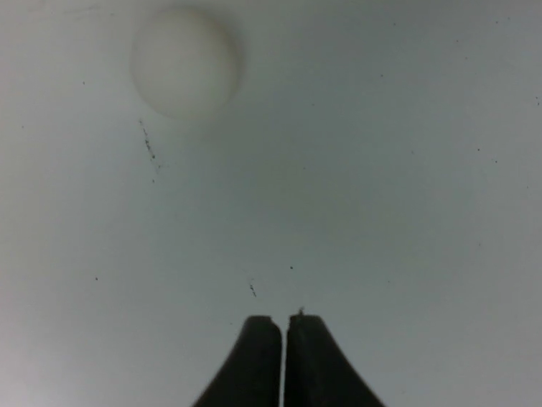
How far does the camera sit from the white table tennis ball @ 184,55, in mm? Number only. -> 256
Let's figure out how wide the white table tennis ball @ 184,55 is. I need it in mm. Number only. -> 43
